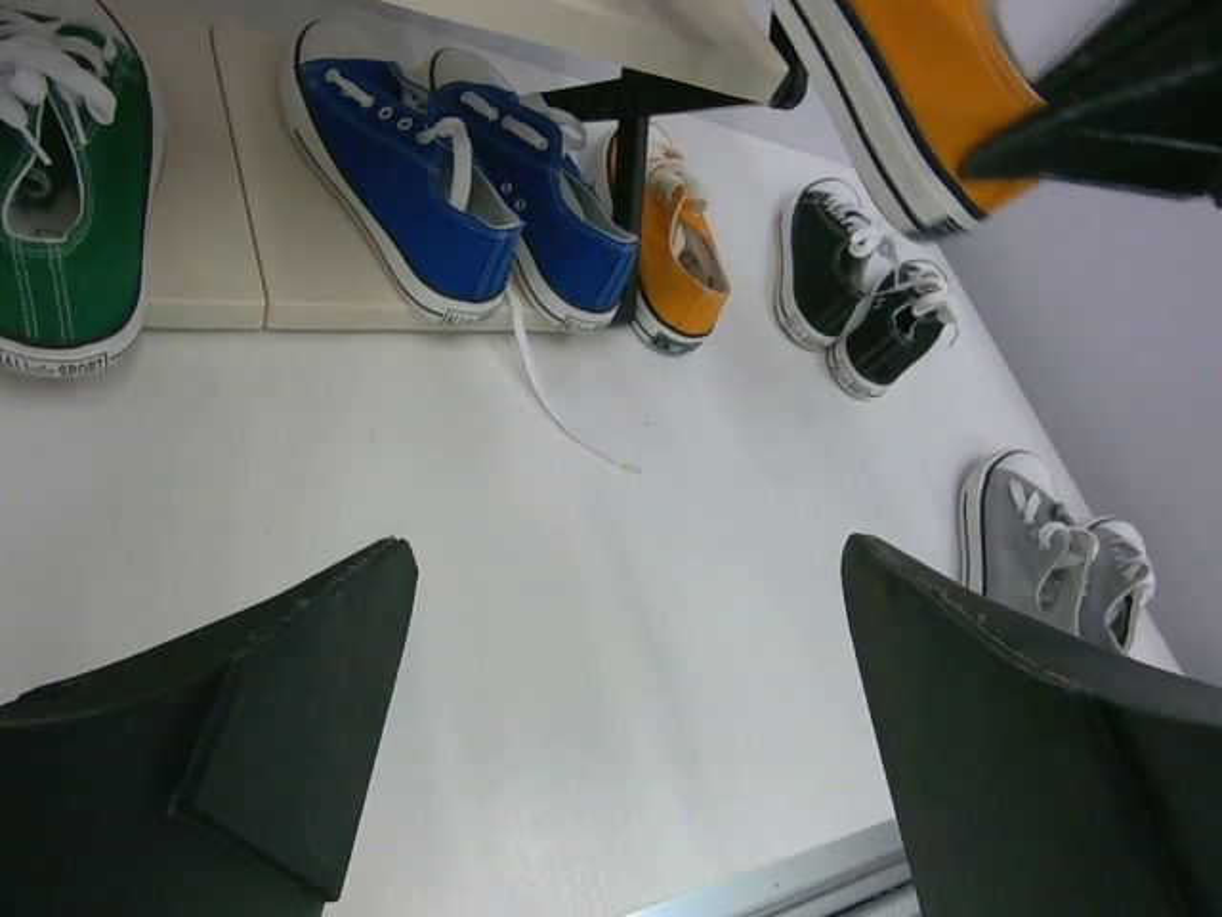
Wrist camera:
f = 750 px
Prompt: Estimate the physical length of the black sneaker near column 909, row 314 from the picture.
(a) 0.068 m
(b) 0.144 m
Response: b

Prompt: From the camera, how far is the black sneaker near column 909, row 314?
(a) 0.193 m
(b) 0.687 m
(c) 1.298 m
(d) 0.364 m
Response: b

